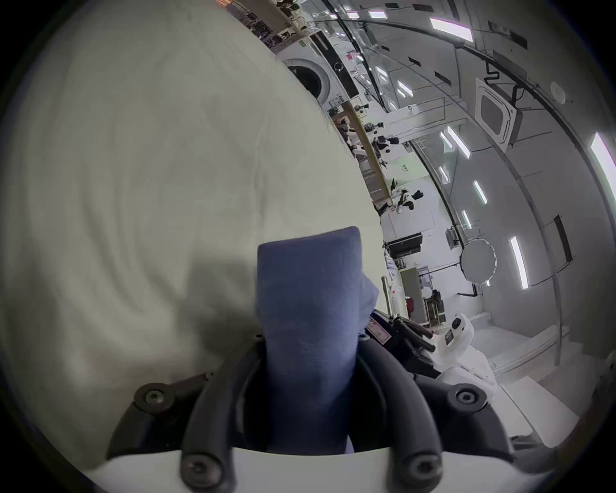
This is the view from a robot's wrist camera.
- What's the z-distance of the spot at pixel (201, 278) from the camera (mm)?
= 84
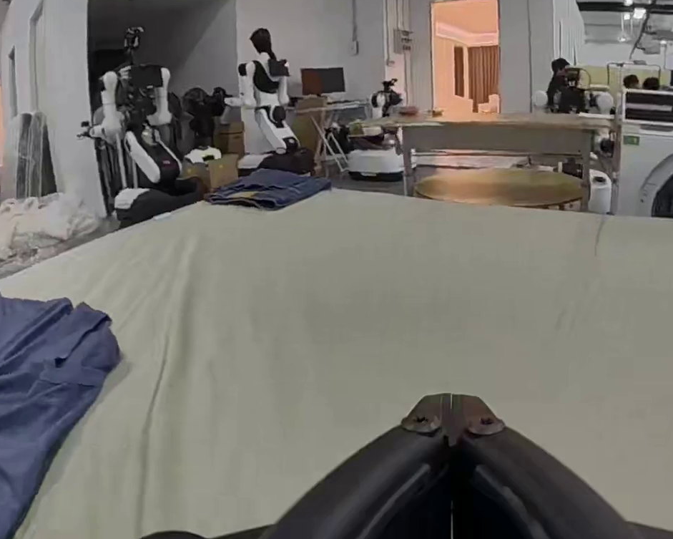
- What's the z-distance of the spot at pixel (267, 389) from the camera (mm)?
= 372
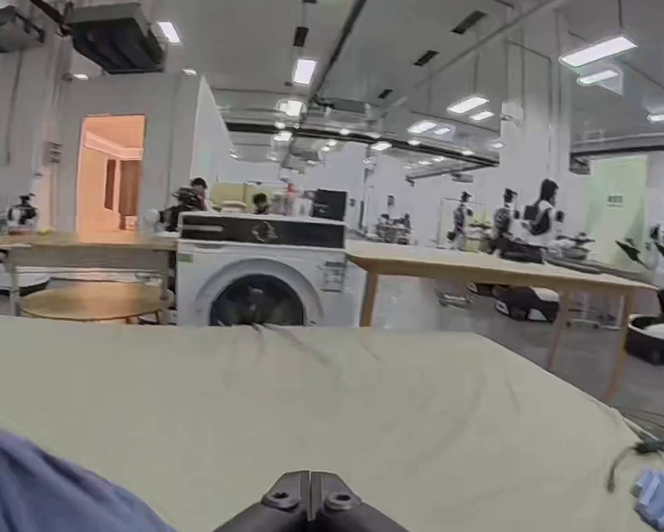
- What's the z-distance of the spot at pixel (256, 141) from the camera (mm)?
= 7952
